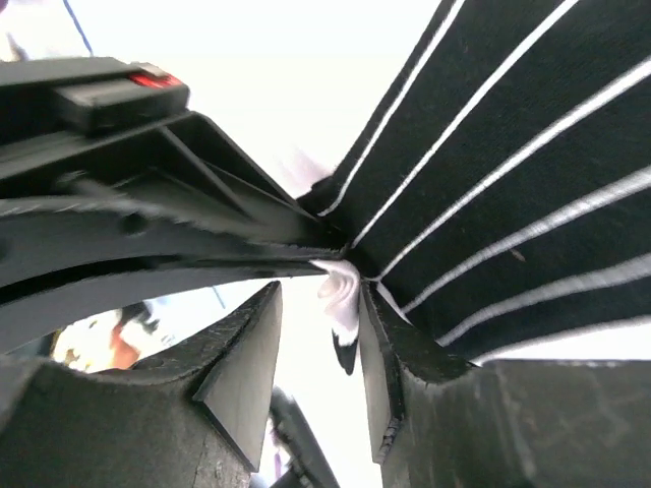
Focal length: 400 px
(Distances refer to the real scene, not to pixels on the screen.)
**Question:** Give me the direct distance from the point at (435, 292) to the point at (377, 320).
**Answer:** 4.2 cm

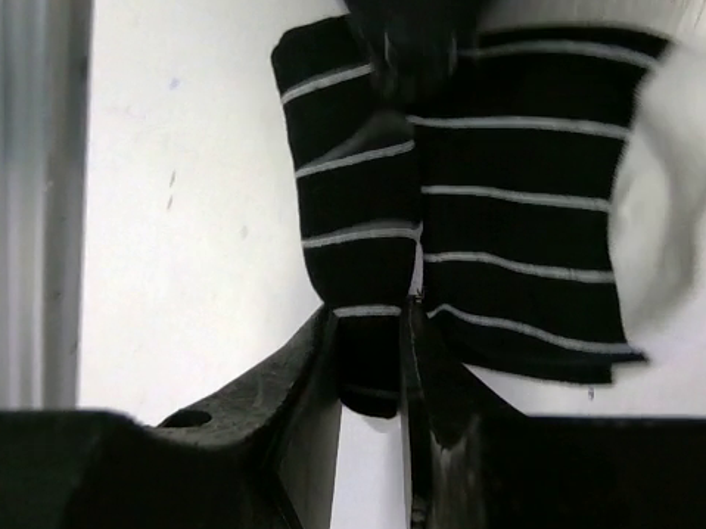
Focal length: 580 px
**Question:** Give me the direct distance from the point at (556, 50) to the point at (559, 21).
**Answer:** 0.7 cm

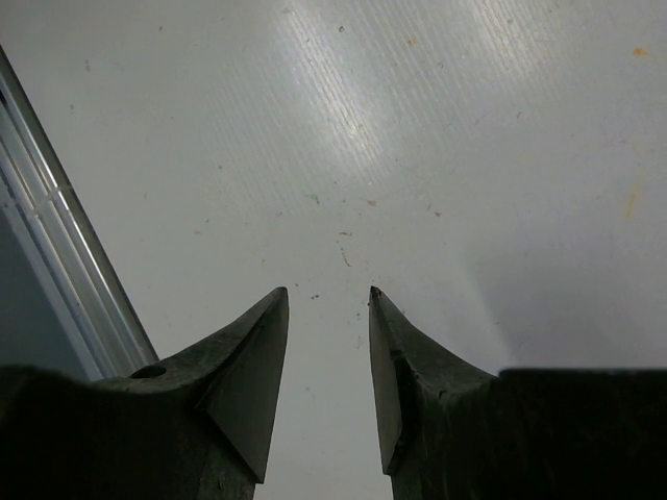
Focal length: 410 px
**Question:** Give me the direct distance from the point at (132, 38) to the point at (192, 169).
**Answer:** 10.7 cm

